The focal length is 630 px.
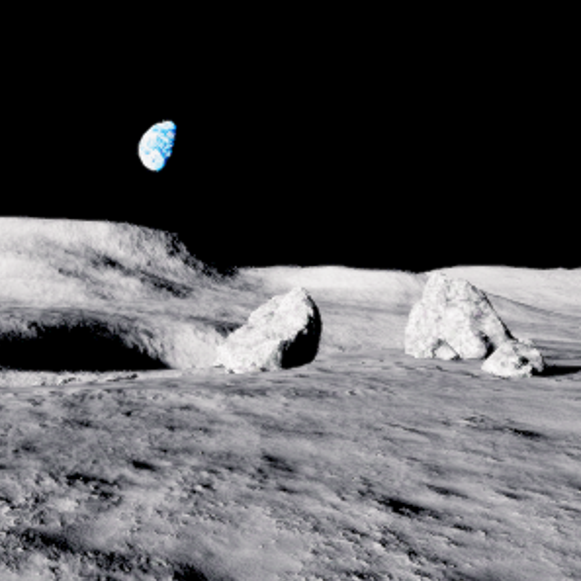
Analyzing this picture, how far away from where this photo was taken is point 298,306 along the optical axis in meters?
44.3

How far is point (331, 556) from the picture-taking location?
6.53 m

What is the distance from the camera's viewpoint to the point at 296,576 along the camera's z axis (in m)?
6.05

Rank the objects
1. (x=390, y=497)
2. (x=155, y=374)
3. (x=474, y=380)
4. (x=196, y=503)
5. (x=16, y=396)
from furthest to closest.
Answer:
(x=155, y=374)
(x=474, y=380)
(x=16, y=396)
(x=390, y=497)
(x=196, y=503)

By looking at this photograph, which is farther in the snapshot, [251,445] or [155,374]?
[155,374]

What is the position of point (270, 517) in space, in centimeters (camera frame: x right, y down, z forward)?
(-29, 244, 754)

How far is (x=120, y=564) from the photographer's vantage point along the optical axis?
613 centimetres

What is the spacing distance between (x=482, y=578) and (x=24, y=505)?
4.94 metres

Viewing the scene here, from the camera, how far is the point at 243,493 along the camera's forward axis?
8366 millimetres

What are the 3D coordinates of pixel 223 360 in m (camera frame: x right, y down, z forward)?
(-4.67, 4.37, 42.37)

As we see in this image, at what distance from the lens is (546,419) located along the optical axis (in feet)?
48.5

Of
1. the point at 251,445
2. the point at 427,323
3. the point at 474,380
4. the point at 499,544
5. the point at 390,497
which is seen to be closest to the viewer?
the point at 499,544

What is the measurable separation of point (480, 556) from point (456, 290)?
38756mm

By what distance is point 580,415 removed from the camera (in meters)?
15.3

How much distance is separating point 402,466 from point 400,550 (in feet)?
11.6

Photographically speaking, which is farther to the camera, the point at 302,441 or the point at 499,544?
the point at 302,441

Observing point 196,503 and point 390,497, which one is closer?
point 196,503

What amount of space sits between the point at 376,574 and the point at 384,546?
688mm

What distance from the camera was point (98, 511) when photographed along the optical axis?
24.6 feet

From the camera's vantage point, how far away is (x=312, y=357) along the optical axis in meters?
43.3

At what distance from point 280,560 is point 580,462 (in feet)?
21.1

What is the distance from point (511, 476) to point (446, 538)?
10.2 feet

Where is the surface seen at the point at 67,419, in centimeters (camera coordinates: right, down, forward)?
(-481, 267, 1352)
